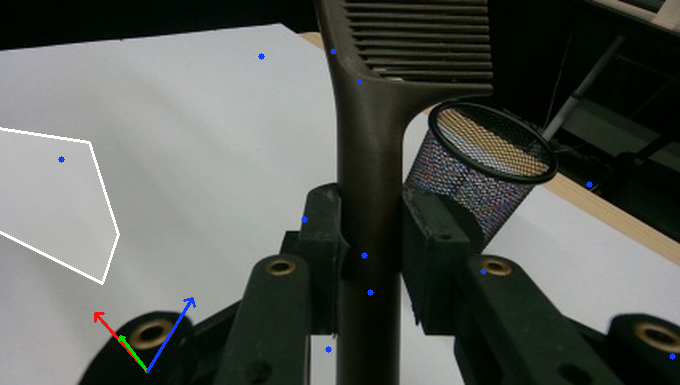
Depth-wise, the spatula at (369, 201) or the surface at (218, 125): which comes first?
spatula at (369, 201)
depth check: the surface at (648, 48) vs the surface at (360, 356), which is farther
surface at (648, 48)
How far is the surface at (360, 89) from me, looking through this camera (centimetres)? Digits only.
7.9
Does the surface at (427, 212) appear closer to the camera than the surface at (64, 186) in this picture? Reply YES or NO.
YES
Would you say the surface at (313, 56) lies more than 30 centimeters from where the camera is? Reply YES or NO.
YES
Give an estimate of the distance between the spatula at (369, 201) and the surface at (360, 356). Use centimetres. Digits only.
3.9
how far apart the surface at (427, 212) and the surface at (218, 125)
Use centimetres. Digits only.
30.4
